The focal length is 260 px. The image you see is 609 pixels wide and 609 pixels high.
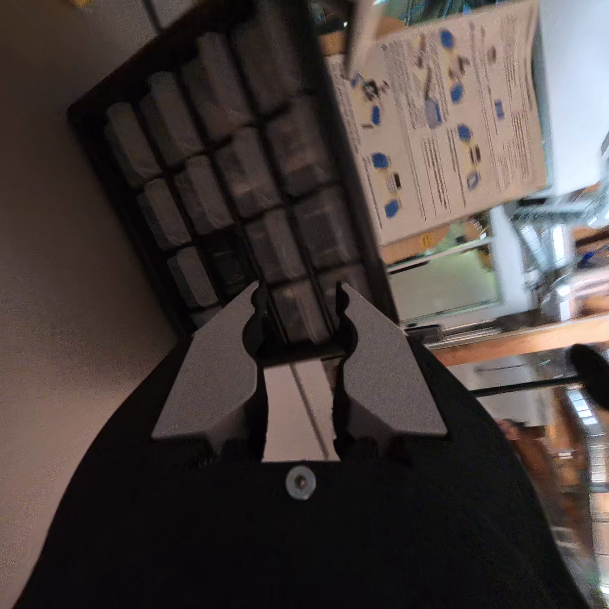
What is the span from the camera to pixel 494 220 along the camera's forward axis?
338.6 cm

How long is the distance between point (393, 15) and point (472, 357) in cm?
530.9

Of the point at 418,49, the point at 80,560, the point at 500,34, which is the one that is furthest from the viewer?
the point at 500,34

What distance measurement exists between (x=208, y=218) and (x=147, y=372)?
0.145 m

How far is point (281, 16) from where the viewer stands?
0.158m

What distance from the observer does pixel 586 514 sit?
3377mm

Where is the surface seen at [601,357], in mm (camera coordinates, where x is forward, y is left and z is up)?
(1416, -1648, -294)

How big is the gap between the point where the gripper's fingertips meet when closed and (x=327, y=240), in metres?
0.064

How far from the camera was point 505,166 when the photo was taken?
445 mm

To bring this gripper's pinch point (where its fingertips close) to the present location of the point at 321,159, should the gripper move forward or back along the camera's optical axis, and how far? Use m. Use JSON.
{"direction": "forward", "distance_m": 0.027}

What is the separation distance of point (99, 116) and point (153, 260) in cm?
12.1

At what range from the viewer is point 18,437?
14.4cm

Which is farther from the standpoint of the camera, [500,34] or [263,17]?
[500,34]

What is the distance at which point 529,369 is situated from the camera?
4.294m

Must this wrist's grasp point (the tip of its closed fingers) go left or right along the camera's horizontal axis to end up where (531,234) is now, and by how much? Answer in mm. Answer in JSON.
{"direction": "right", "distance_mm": 2588}

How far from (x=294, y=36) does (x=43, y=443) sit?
291 millimetres

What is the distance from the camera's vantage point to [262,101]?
18.4cm

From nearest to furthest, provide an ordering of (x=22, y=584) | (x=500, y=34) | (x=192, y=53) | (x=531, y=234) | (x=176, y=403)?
1. (x=176, y=403)
2. (x=22, y=584)
3. (x=192, y=53)
4. (x=500, y=34)
5. (x=531, y=234)

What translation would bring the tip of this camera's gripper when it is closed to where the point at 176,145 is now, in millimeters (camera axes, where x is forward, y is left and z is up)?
(46, 98, 111)

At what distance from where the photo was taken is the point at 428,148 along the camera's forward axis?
0.407 meters

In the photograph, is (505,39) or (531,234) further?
(531,234)

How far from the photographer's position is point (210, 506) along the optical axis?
0.154 feet

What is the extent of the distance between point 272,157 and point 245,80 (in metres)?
0.053

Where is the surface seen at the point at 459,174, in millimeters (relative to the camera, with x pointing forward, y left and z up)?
(424, -258, 216)

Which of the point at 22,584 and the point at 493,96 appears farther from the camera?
the point at 493,96

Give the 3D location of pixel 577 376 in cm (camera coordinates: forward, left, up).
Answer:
(153.7, -164.3, -43.6)

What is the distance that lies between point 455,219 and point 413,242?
0.082m
